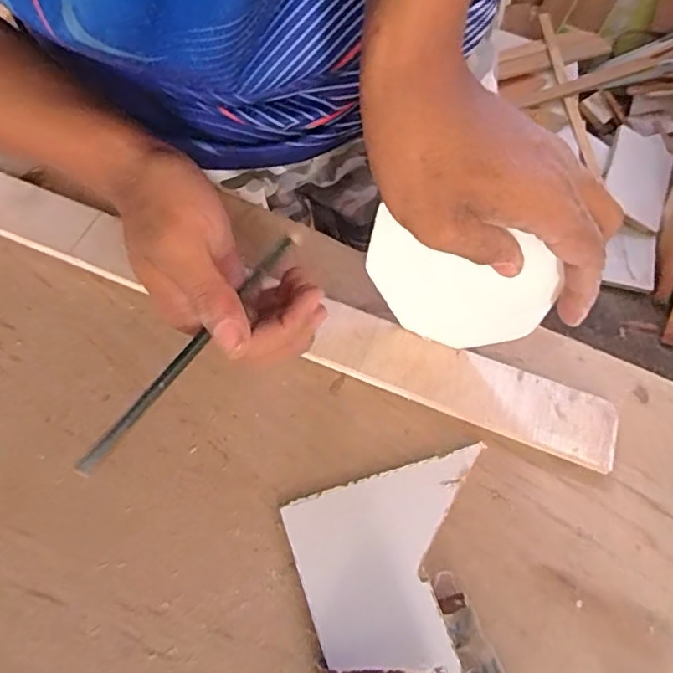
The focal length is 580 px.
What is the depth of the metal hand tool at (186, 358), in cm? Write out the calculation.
Opposite edges: (292, 237), (79, 471)
Physical size across the view ≈ 16.1 cm
Size in the image = sqrt((292 - 79)^2 + (471 - 237)^2) = 316 px
Distance from the camera = focal length * physical size / size in the image = 580 * 16.1 / 316 = 29.6 cm
